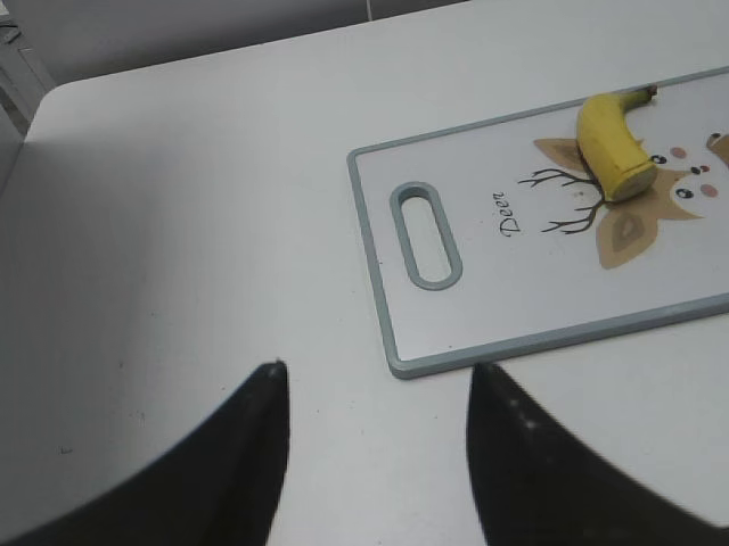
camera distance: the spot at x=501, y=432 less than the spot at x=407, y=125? Yep
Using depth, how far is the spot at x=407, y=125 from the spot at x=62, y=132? ~13.6 in
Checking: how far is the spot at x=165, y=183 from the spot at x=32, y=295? ~5.5 in
